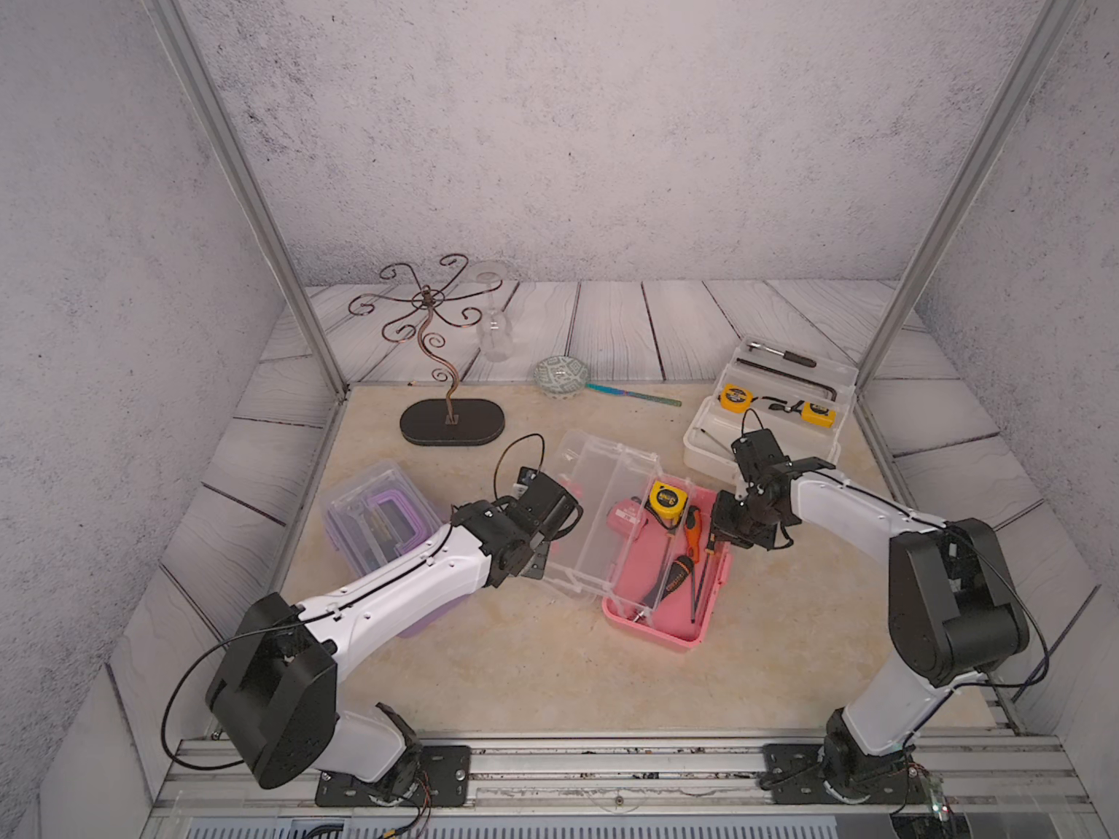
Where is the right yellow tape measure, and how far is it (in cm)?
(827, 420), 103.9 cm
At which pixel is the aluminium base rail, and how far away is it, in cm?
(1027, 785), 73.4 cm
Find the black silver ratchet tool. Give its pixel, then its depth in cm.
(751, 345), 113.8 cm
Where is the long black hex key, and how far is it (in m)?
(833, 391), 1.062 m
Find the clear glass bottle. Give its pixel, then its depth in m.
(496, 334), 1.070 m
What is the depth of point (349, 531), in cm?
90.4
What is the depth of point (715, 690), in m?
0.822
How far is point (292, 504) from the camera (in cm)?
107.9
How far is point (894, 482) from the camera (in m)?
1.099
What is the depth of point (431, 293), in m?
0.929
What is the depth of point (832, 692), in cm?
81.9
